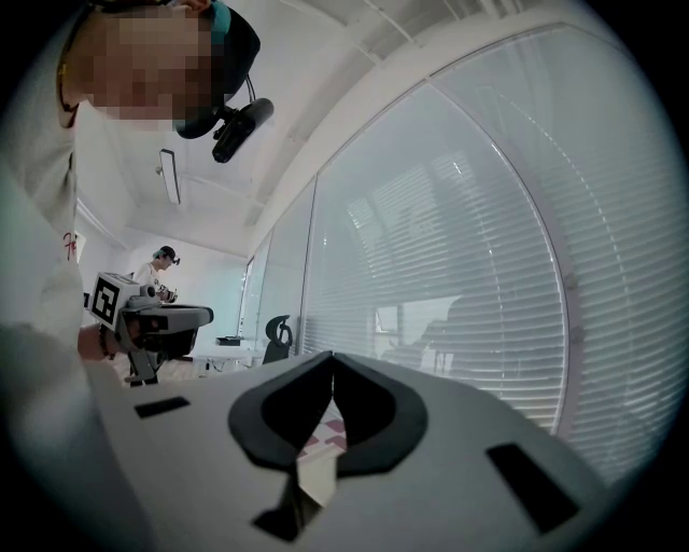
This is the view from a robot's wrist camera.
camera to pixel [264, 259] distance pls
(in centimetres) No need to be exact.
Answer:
219
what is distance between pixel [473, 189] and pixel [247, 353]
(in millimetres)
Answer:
2127
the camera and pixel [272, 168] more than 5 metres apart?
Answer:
No.
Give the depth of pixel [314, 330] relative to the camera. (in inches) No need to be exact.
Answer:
34
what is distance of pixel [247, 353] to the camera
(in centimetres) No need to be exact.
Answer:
154
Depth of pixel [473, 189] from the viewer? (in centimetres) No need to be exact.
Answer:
37
